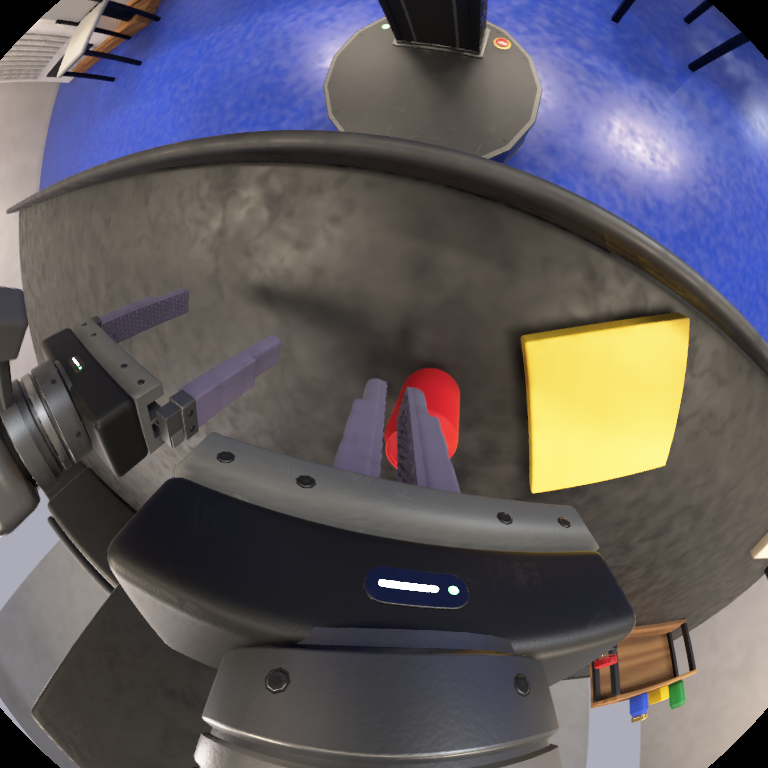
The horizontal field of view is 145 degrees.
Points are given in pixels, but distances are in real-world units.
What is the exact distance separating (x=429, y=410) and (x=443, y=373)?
0.068 metres

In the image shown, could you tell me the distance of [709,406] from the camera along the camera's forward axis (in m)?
0.212

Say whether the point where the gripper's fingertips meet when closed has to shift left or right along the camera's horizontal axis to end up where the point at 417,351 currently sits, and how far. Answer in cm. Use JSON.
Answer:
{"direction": "right", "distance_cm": 2.7}

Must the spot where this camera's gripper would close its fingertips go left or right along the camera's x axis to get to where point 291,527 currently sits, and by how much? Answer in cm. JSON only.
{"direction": "left", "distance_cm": 2.2}

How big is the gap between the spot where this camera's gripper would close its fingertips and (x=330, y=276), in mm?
150

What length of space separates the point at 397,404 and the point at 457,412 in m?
0.049

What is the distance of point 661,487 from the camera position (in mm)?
274

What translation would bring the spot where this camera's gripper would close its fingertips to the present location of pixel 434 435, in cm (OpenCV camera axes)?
(1.7, 1.1, -5.8)

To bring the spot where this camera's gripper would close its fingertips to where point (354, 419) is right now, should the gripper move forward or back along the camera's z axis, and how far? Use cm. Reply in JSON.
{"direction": "back", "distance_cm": 6.2}

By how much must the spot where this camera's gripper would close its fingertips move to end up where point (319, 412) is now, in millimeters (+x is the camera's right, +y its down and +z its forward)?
(-79, 22, 158)

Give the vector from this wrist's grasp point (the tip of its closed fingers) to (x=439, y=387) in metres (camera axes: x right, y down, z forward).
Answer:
(0.040, -0.008, 0.057)

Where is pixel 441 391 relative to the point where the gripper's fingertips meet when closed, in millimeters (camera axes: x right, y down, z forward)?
(41, -5, 52)

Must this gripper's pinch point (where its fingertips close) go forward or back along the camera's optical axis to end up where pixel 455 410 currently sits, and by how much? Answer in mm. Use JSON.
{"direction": "forward", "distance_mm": 47}

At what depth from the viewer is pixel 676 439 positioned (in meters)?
0.242

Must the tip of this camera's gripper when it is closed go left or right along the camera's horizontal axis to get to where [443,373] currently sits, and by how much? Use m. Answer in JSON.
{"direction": "right", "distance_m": 0.048}

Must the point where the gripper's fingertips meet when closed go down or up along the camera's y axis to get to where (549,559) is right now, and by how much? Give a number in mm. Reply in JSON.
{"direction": "down", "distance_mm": 30}

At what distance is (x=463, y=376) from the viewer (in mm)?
282

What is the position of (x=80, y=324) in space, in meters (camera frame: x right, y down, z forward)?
(-0.218, -0.043, 0.136)

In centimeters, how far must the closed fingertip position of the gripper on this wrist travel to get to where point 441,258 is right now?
13.6

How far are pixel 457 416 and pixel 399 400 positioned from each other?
0.157 feet
